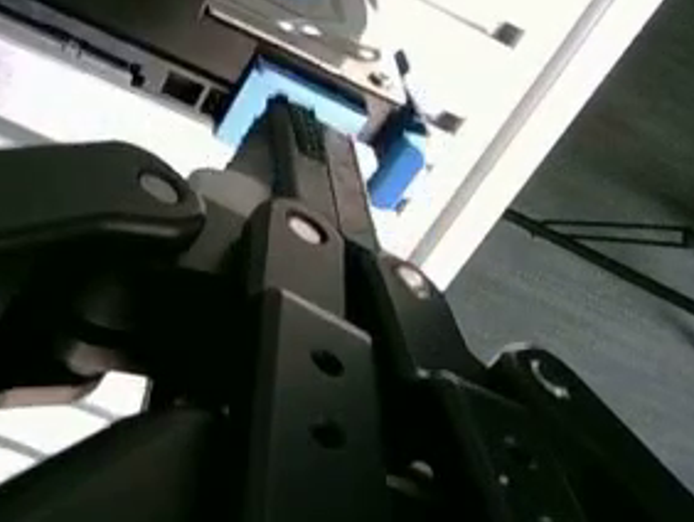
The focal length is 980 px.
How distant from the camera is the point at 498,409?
0.101 metres

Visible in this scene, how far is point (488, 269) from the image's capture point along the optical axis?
1.384 metres

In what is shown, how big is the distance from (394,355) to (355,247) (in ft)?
0.075

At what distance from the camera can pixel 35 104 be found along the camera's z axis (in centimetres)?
35.5

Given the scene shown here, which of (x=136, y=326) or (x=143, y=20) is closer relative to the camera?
(x=136, y=326)

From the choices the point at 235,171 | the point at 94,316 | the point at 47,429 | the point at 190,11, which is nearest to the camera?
the point at 94,316

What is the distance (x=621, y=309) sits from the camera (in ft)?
4.746

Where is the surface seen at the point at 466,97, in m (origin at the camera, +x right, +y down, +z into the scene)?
(0.044, -0.061, 0.370)

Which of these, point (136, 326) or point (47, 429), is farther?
point (47, 429)

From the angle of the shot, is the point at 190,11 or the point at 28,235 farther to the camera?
the point at 190,11

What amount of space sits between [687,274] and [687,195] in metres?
0.108

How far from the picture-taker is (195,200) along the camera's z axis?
0.114 m

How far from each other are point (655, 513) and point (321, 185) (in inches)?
2.46

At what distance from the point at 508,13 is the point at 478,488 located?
288mm

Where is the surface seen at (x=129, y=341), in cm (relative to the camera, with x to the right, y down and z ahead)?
(-2.5, 0.9, 10.9)

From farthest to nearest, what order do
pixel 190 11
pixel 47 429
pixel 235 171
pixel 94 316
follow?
pixel 47 429
pixel 190 11
pixel 235 171
pixel 94 316

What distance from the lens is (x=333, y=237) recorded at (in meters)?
0.125

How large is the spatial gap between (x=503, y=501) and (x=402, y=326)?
3.1 centimetres

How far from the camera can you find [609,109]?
1256mm

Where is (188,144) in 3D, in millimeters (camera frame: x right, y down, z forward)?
(-61, -45, 371)

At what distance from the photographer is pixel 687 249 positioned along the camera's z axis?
1.333 meters

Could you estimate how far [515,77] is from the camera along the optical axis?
0.367 m

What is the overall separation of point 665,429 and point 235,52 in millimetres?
1521
